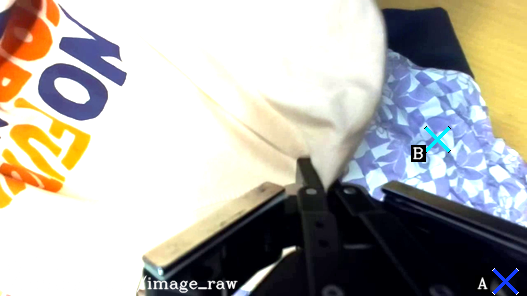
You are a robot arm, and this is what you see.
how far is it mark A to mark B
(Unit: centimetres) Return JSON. {"estimate_cm": 16.8}
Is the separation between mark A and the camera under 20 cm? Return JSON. {"estimate": true}
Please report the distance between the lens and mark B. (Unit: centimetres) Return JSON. {"estimate_cm": 23.6}
